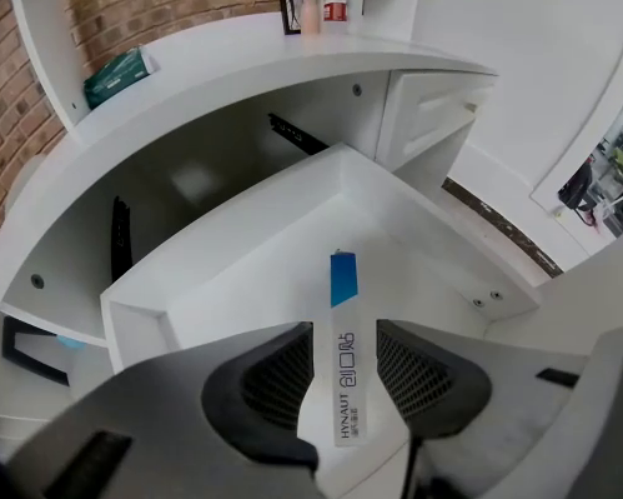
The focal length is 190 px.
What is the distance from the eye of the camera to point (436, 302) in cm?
18.8

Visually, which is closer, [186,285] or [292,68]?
[292,68]

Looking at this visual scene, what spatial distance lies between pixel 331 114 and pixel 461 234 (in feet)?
0.743

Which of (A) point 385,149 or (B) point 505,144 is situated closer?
(A) point 385,149

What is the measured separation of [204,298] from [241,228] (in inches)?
4.01

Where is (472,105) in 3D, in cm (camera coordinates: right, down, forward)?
(33.9, -30.5, 24.2)

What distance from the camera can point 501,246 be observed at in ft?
2.442

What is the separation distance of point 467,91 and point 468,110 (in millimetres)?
79

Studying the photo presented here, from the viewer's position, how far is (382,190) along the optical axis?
202 mm

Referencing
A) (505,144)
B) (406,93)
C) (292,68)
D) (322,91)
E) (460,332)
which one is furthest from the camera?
(505,144)

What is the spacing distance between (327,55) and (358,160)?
0.140 meters

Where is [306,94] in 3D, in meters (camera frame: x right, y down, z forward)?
(-0.016, -0.236, 0.234)

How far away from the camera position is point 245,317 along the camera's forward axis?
0.212 meters

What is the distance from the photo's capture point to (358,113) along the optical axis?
18.4 cm

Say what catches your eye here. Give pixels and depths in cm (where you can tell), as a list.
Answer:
- pulled-out white drawer [232, 282]: 23.0 cm
- green box [120, 79]

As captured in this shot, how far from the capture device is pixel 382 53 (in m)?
0.093

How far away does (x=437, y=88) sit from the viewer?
16.0cm

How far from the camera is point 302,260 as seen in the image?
0.760 feet
